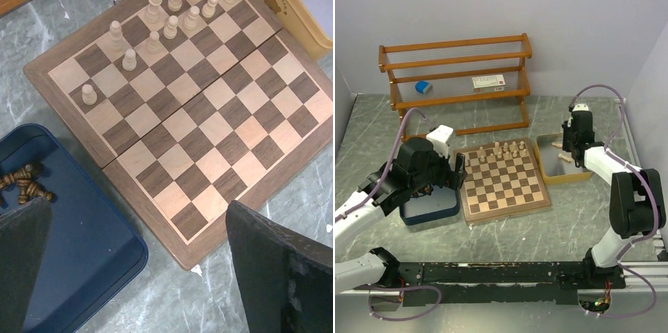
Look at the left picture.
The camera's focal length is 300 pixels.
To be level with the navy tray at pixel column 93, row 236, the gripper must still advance 71 millimetres.
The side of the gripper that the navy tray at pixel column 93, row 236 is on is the left.
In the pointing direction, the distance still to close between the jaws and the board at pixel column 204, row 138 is 161 millimetres.
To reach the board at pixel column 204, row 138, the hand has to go right.
